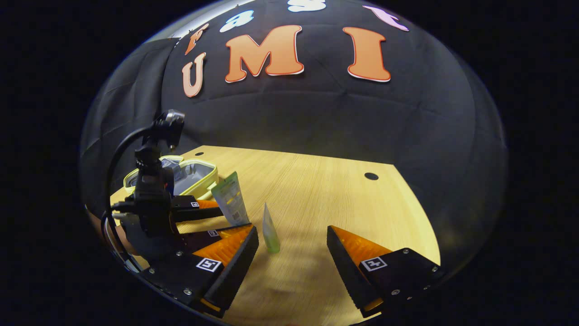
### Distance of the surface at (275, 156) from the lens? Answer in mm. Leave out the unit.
641

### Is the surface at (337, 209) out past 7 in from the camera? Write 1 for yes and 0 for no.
1

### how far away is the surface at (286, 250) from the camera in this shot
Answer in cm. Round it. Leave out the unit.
25

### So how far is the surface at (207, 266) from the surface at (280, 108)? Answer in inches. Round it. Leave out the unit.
24

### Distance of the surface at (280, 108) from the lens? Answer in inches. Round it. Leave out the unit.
21

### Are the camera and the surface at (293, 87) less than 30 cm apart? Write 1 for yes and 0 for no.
0

